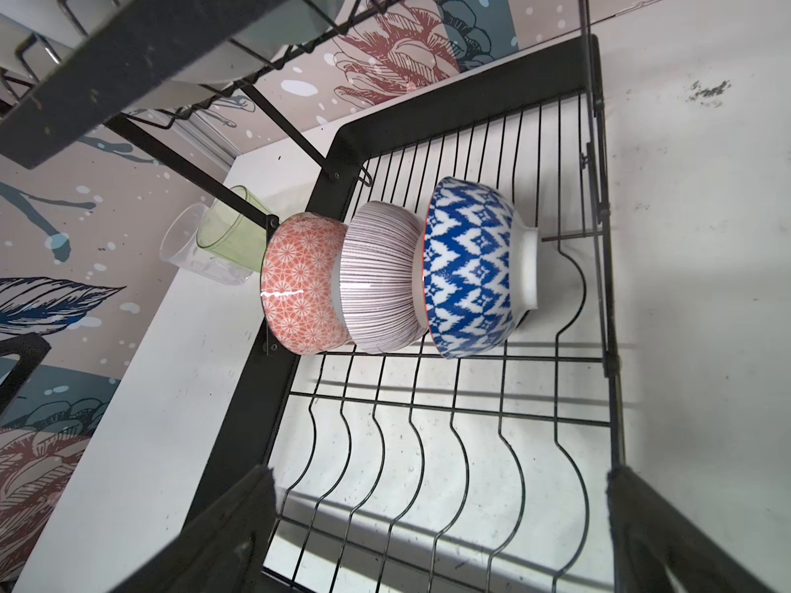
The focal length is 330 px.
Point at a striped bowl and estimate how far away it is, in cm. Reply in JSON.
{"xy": [385, 229], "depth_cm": 22.1}
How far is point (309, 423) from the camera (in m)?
0.306
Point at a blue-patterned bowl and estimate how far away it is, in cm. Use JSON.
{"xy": [480, 245], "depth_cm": 18.0}
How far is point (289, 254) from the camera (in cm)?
24.5
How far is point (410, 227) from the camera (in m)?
0.233
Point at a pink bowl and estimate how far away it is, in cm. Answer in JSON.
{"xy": [306, 326], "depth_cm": 25.1}
